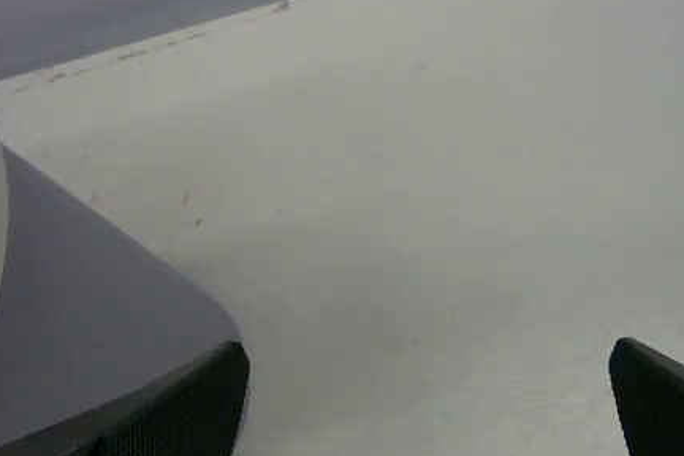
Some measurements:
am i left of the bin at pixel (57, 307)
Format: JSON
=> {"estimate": false}
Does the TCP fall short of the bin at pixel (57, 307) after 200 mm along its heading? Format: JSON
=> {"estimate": false}
